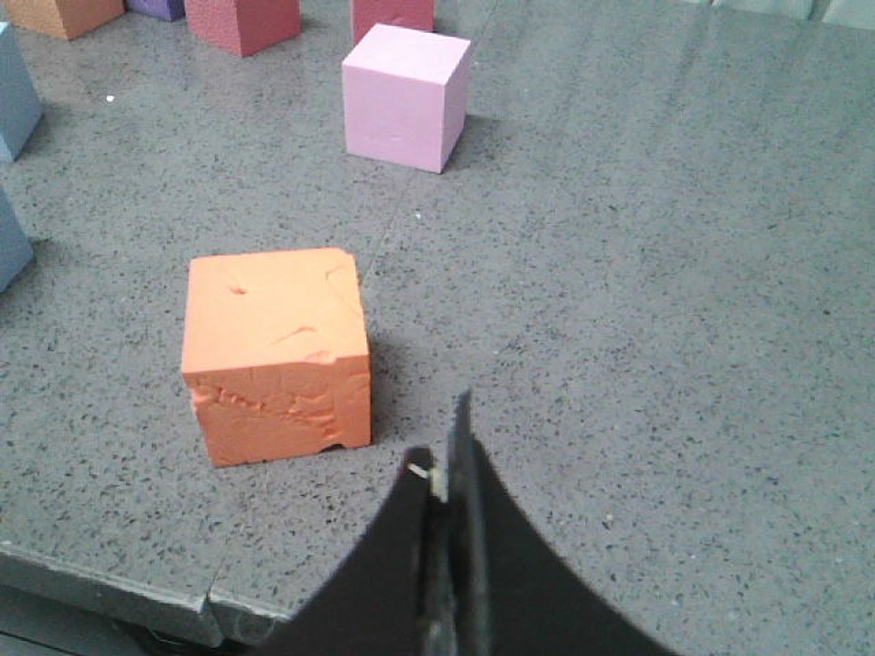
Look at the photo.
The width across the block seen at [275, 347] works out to 6.2cm.
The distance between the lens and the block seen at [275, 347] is 23.6cm.
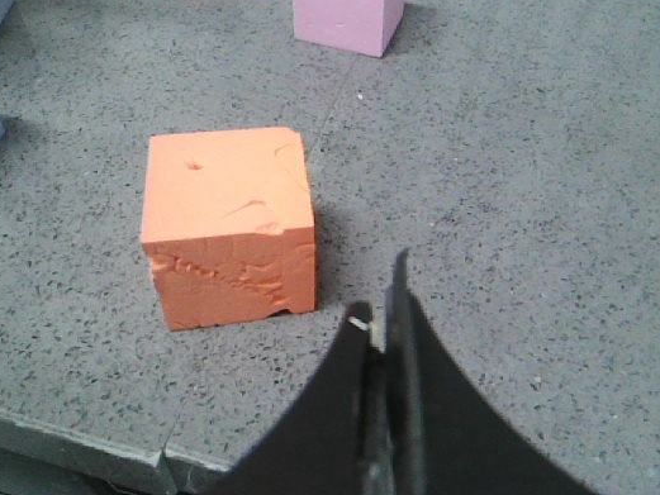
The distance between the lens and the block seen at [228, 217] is 23.7cm.
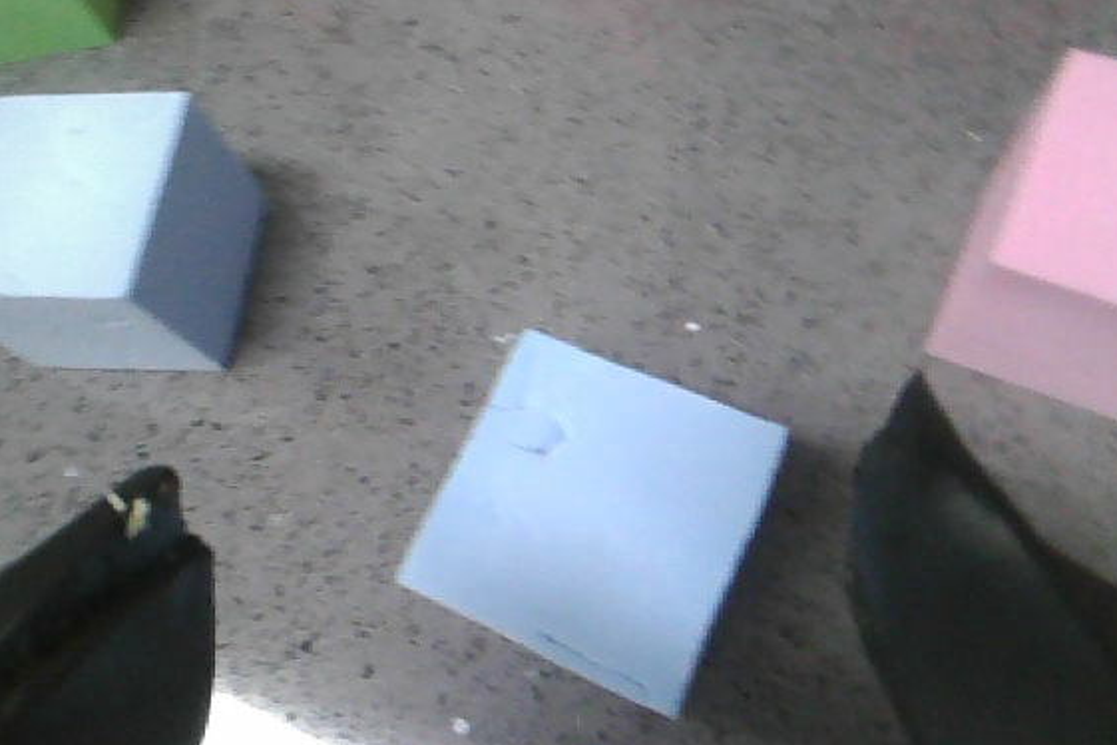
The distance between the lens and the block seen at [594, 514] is 19.8cm.
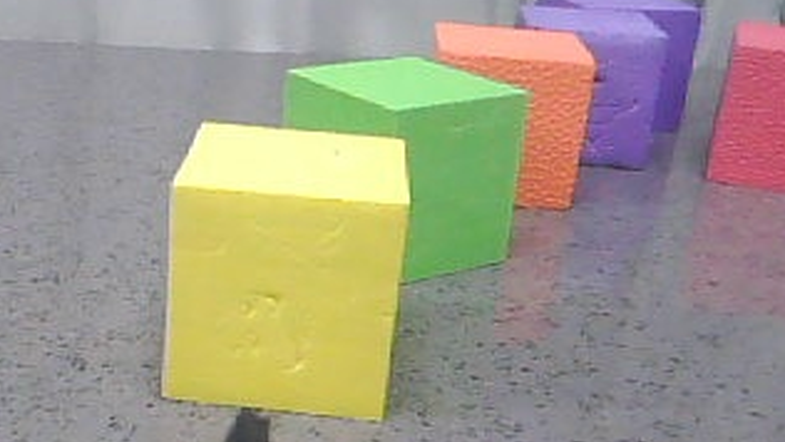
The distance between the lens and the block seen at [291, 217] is 30.6cm.
